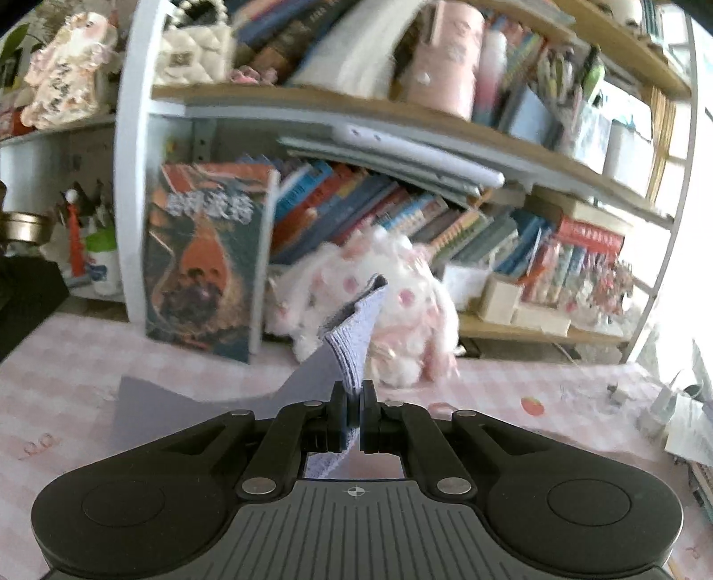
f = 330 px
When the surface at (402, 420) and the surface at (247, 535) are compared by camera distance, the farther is the surface at (402, 420).
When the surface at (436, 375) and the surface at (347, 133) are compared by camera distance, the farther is the surface at (436, 375).
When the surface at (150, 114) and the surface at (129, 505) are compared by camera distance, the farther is the surface at (150, 114).
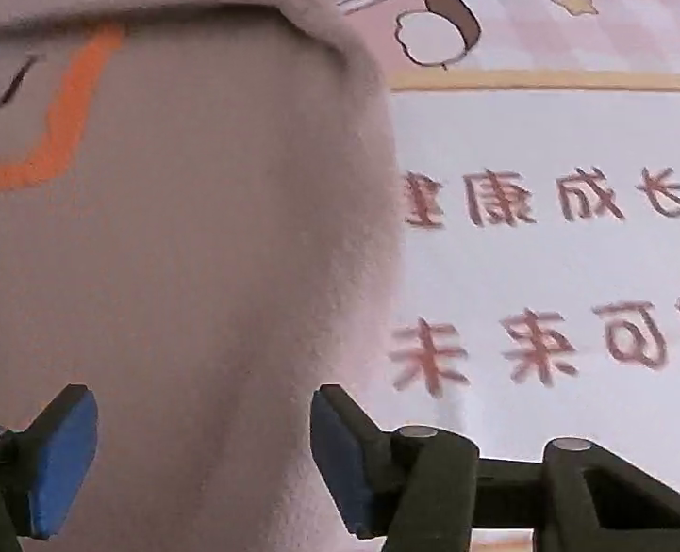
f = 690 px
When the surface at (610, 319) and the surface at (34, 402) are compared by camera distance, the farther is the surface at (610, 319).
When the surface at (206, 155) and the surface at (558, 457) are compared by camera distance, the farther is the surface at (206, 155).
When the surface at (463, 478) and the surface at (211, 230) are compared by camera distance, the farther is the surface at (211, 230).
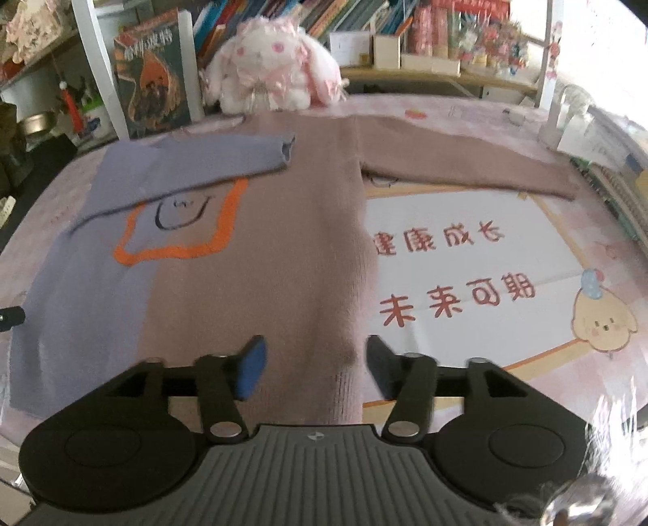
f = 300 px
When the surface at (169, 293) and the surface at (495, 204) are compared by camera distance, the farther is the surface at (495, 204).
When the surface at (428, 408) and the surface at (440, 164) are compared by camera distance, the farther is the surface at (440, 164).
